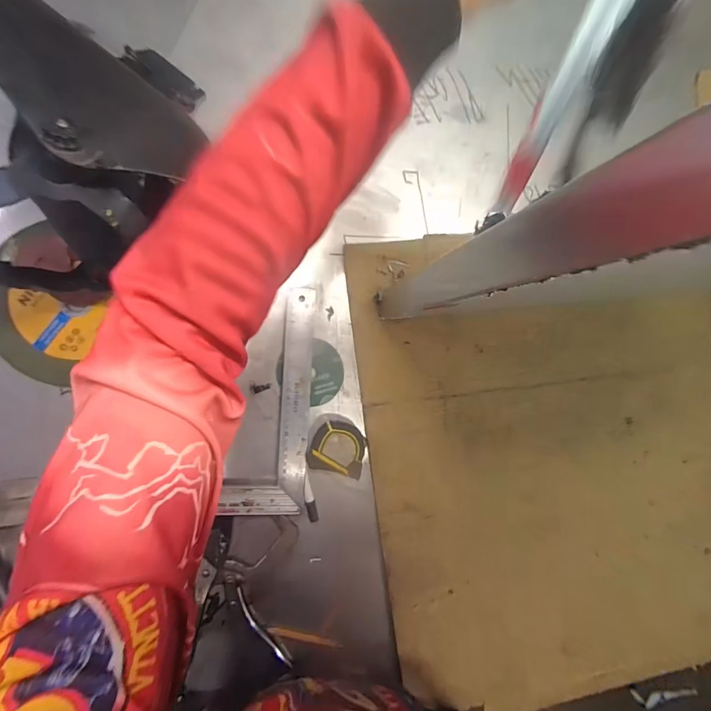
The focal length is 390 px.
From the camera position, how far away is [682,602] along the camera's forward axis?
617 millimetres

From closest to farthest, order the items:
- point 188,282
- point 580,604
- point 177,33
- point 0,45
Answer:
point 188,282
point 0,45
point 177,33
point 580,604

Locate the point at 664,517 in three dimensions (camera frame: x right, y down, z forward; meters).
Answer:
(0.495, 0.260, 0.629)

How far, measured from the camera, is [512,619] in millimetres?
586

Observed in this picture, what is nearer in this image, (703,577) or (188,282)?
(188,282)

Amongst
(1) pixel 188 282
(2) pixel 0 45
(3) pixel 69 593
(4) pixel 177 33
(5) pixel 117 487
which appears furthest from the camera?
(4) pixel 177 33

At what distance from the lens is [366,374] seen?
1.858 feet

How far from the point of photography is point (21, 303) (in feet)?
1.601

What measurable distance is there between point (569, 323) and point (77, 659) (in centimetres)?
64.1

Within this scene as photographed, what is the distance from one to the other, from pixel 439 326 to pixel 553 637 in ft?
1.639

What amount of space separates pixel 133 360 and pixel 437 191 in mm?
519

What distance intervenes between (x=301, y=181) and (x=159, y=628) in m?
0.213

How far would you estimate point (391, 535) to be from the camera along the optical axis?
21.60 inches

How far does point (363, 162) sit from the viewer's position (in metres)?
0.218

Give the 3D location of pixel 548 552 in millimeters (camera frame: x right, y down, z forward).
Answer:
(297, 303, 603)

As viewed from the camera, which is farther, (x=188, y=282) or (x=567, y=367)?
(x=567, y=367)

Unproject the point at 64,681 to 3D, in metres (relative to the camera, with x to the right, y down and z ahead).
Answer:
(-0.103, 0.115, 0.138)

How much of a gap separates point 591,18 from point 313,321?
1.333 feet

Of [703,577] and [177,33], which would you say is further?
[703,577]

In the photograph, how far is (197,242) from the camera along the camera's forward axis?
190mm

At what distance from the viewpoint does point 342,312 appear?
56.2 cm

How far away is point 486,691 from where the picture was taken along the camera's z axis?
0.575 m

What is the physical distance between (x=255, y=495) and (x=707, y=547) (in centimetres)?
71.7
